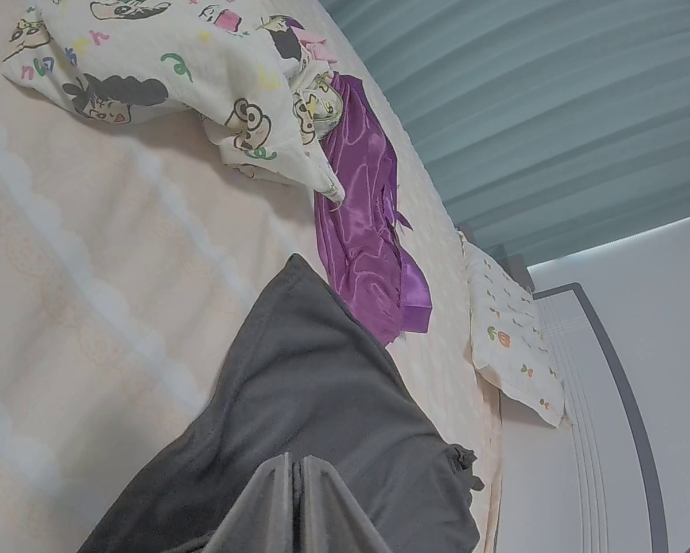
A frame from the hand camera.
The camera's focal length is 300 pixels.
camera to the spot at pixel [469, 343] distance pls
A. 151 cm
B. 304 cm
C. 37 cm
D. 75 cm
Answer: D
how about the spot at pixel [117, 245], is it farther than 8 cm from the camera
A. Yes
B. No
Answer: A
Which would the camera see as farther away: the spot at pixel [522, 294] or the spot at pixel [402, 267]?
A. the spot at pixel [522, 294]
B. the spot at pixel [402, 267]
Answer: A
